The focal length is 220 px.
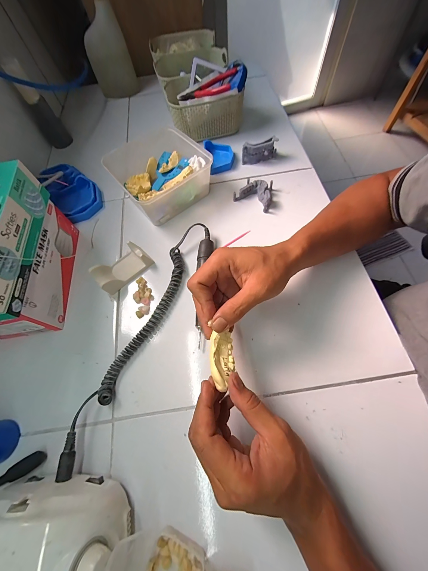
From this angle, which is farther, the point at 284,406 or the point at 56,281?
the point at 56,281

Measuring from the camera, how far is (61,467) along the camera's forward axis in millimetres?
252

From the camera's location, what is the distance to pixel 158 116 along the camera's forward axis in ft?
2.114

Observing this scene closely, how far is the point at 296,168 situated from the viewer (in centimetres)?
46.4

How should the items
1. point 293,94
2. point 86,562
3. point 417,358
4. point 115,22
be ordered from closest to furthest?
point 86,562, point 417,358, point 115,22, point 293,94

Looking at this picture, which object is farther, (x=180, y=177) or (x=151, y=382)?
(x=180, y=177)

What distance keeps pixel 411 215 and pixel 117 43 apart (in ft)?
2.379

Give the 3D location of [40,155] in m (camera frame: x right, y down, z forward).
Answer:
(-0.405, -0.303, 0.522)

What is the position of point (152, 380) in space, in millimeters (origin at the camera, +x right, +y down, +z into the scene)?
(-86, 134, 317)

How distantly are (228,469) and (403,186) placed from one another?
390 mm

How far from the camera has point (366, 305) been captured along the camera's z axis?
0.342 meters

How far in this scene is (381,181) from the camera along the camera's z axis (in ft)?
1.111

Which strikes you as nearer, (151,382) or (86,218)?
(151,382)

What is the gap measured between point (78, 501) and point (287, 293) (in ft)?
1.124

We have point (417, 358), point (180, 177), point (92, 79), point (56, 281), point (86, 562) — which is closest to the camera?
point (86, 562)

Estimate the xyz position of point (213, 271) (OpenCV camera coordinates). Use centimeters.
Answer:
(-0.1, -1.6, 25.2)

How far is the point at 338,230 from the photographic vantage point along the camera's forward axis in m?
0.306

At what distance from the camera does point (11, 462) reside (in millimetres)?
278

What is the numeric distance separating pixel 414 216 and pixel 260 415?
316 millimetres

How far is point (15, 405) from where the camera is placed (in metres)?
0.343

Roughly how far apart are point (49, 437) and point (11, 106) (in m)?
0.617

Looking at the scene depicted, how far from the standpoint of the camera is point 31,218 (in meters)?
0.312

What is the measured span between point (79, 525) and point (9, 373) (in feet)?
0.873
